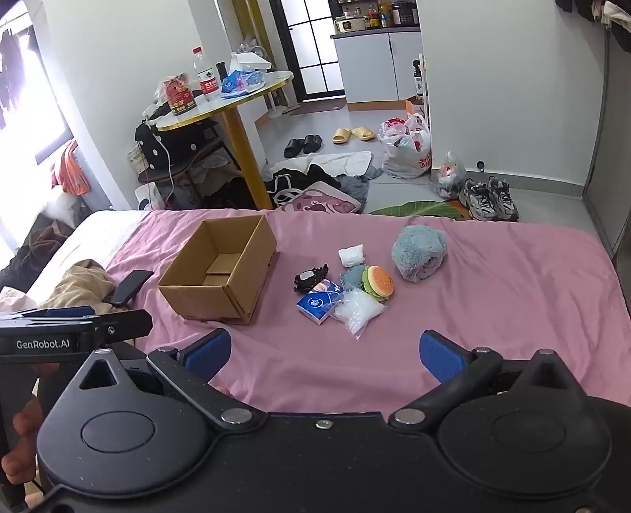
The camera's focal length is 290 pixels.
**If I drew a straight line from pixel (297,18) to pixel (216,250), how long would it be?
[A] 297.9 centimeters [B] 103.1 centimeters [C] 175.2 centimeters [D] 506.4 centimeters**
A

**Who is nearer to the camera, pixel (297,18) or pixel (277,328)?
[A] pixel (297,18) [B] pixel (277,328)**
B

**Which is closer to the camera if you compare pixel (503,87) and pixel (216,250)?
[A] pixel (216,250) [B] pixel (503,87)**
A

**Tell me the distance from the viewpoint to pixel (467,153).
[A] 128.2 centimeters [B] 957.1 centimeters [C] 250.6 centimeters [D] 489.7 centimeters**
A

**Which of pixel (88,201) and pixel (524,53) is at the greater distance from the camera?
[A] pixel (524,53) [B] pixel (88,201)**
B

